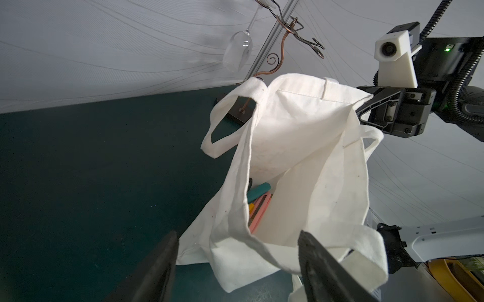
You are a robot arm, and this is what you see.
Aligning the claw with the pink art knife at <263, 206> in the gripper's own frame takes 4.8 centimeters right and 17.8 centimeters down.
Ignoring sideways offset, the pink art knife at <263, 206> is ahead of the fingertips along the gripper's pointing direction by 20.4 centimeters.
